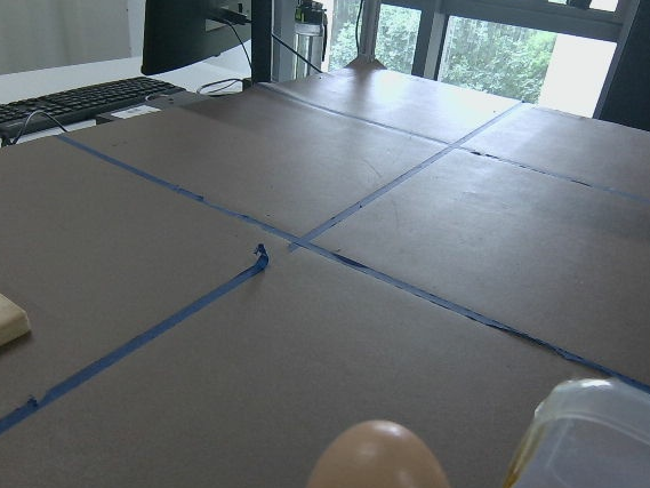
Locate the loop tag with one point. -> I don't see a loop tag.
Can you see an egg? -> yep
